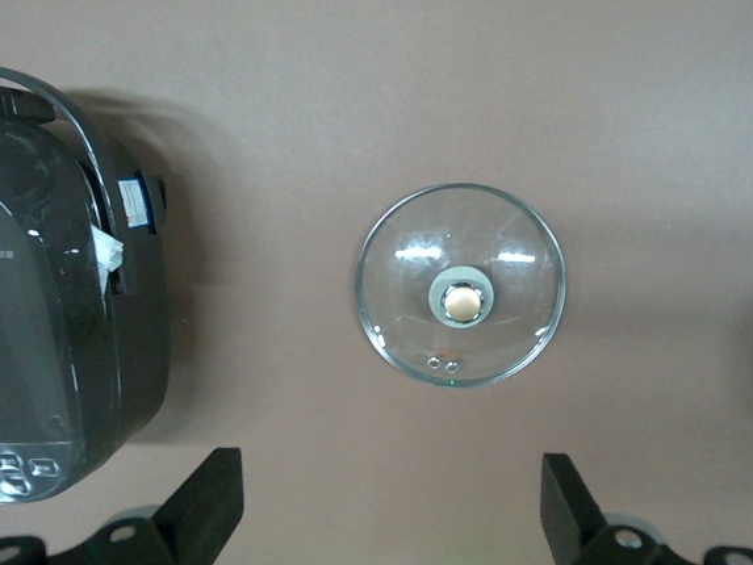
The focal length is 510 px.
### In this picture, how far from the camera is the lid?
It's roughly 0.534 meters from the lens.

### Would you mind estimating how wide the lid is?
About 0.240 meters.

